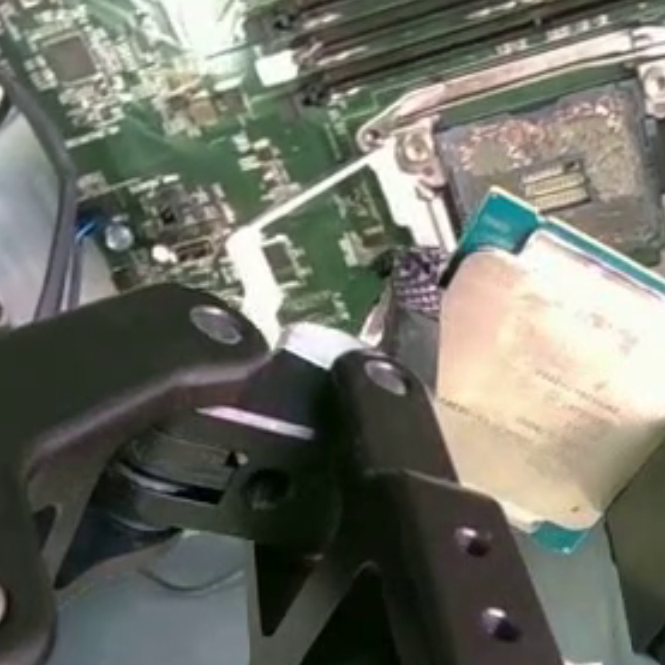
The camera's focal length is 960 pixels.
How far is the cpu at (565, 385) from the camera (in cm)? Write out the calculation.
Real size ≈ 4.0 cm
Edge pixels: (441, 316), (661, 439)
Size in the image = sqrt((661 - 441)^2 + (439 - 316)^2) = 252 px
Distance = focal length * real size / size in the image = 960 * 4.0 / 252 = 15.2 cm
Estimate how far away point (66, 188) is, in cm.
27.0
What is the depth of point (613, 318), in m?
0.140
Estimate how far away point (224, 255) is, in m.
0.300
